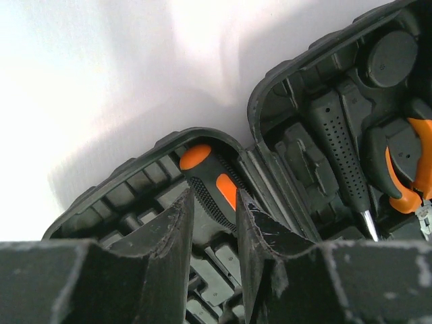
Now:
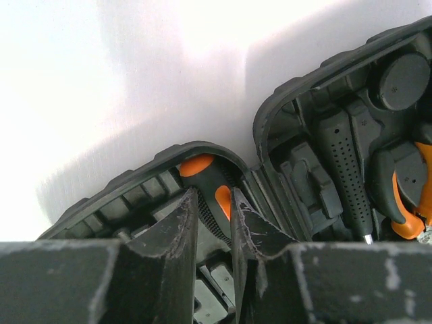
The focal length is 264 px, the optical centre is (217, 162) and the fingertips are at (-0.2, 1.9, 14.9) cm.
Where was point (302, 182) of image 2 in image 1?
[297, 161]
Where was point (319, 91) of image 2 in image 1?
[308, 72]
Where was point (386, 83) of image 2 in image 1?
[374, 61]
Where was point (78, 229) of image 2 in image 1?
[88, 215]
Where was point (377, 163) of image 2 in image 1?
[370, 139]
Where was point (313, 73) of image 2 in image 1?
[301, 55]
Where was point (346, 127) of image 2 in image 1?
[337, 106]
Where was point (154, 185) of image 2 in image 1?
[156, 171]
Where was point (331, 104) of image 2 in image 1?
[321, 85]
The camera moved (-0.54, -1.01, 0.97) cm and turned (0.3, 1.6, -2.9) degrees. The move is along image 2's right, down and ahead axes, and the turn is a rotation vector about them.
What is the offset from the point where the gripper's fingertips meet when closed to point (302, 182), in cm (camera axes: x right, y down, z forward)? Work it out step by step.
In image 1: (297, 161)
Lens distortion: small
Corrected for the turn = (297, 161) rotated by (-0.3, -1.6, 2.9) degrees = (289, 166)
Disparity in y = 166 − 182 = -16 px
Pixels from centre = 166 − 162 = 4 px
Depth = (focal length × move down − pixels from centre × move ahead) / disparity = (264 × (-1.01) − 4 × 0.97) / (-16) = (-266.64 − 3.88) / (-16) = -270.52 / (-16) = 16.9 cm
Right of the camera = (x − centre x) × depth / focal length = (302 − 217) × 16.9 / 264 = 5.4 cm
Down from the camera = (y − centre y) × depth / focal length = (182 − 162) × 16.9 / 264 = 1.3 cm
From the fingertips = (right, down, depth) − fingertips = (5.4, 1.3, 16.9) − (-0.2, 1.9, 14.9) = (5.6, -0.6, 2.0) cm
Would closing now pinch that exact spot? no
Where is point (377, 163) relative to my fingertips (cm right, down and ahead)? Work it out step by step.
In image 1: (370, 139)
Lens distortion: small
Corrected for the turn = (370, 139) rotated by (-0.3, -1.6, 2.9) degrees = (361, 148)
Disparity in x = 361 − 377 = -16 px
Pixels from centre = 361 − 217 = 144 px
Depth = (focal length × move right − pixels from centre × move ahead) / disparity = (264 × (-0.54) − 144 × 0.97) / (-16) = (-142.56 − 139.68) / (-16) = -282.24 / (-16) = 17.6 cm
Right of the camera ≈ 10.8 cm
Down from the camera ≈ 0.0 cm
From the fingertips = (right, down, depth) − fingertips = (10.8, 0.0, 17.6) − (-0.2, 1.9, 14.9) = (11.0, -1.9, 2.7) cm
Would closing now pinch that exact spot? no
